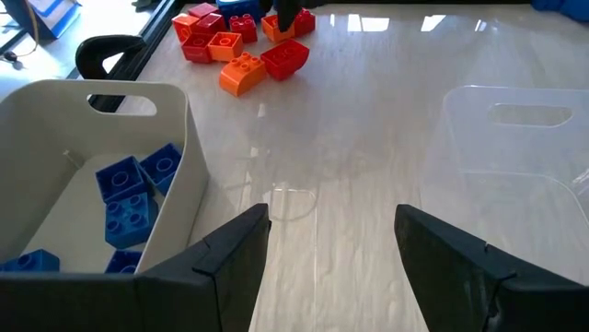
Which way, right or left in the image, would the orange brick seen at (242,75) be shoved if the small blue brick seen at (132,212) were pushed straight into it?
Answer: right
Turning the photo upside down by flipping it top to bottom, on which side would the white bin seen at (64,139) appear, right or left?
Answer: left
If we want the red block seen at (285,58) and the small blue brick seen at (132,212) less likely to touch, which way should the small blue brick seen at (132,212) be nudged sideways in the picture, right or left?
Answer: left
